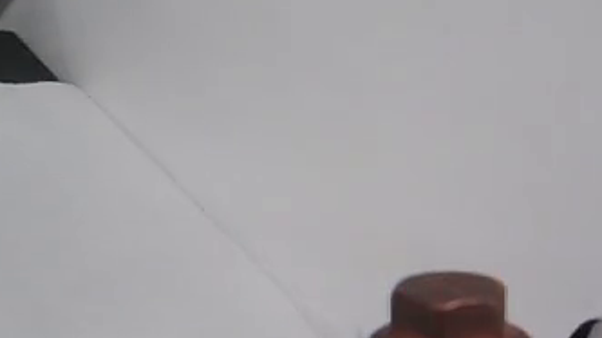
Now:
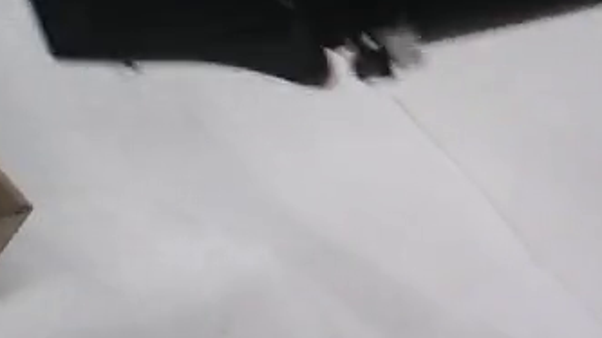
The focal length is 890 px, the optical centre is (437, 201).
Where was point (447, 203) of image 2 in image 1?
[229, 287]
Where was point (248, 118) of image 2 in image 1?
[2, 211]
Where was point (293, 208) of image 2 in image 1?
[52, 306]
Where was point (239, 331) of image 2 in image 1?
out of view
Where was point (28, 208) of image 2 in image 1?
out of view
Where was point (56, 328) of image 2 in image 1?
out of view
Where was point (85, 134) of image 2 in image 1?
out of view
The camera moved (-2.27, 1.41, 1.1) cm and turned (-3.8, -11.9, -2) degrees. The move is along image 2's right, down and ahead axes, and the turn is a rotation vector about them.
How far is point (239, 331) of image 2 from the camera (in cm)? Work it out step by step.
In image 1: out of view, so can't triangulate
Depth ~ 42.9 cm
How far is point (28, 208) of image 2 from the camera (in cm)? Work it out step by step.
In image 1: out of view, so can't triangulate
Depth ~ 32.8 cm
